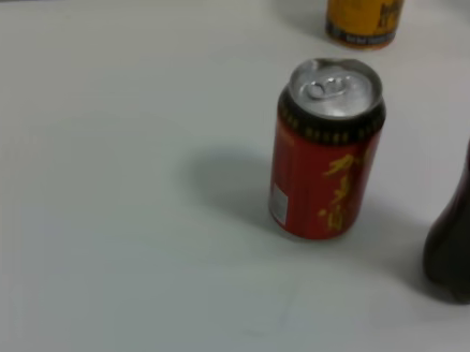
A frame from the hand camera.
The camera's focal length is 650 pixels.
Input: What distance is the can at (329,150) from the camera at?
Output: around 38.6 cm
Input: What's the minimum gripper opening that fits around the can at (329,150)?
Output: around 6.1 cm
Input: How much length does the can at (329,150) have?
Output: around 12.0 cm
